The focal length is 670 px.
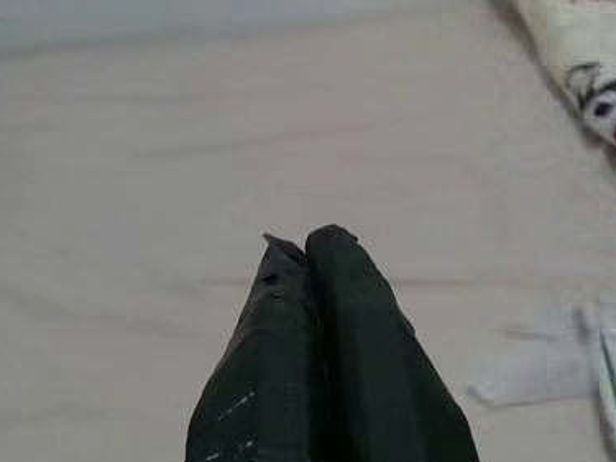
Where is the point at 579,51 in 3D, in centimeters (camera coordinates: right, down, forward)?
(31.3, -20.9, 80.1)

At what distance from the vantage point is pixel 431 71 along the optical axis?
912mm

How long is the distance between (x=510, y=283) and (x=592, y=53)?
339 millimetres

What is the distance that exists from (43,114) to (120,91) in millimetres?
112

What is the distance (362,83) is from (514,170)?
0.257m

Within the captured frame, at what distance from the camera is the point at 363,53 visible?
96.5 cm

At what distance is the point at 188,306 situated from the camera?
616 millimetres

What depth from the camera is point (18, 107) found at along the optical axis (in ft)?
3.002

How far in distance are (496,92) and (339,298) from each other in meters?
0.826

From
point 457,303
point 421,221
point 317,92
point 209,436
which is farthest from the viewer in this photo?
point 317,92

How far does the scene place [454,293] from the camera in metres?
0.606

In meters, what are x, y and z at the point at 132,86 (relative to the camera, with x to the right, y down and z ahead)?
(-0.253, -0.209, 0.939)

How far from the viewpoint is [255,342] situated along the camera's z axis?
0.253ft

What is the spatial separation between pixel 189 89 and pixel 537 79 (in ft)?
1.497

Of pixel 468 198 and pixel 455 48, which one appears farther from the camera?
pixel 455 48

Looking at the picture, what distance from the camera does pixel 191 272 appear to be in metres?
0.650

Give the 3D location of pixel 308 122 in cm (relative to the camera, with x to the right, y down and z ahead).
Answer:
(-0.1, -13.7, 84.2)

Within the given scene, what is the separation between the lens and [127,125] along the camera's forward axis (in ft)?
2.820

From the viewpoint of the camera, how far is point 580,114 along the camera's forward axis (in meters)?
0.775

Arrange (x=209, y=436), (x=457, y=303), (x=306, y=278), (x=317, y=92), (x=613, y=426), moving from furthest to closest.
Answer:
1. (x=317, y=92)
2. (x=457, y=303)
3. (x=613, y=426)
4. (x=306, y=278)
5. (x=209, y=436)

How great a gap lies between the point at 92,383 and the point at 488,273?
36.0 centimetres

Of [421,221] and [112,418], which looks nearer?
[112,418]

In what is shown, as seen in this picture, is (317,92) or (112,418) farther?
(317,92)
